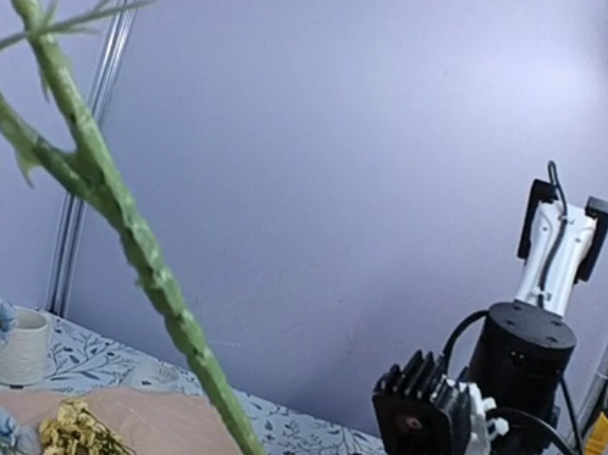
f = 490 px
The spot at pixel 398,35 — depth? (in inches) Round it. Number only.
31
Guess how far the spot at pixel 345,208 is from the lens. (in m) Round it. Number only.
0.81
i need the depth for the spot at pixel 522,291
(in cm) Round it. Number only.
39
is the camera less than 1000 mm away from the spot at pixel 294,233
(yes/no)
yes
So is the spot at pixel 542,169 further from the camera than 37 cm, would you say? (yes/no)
yes
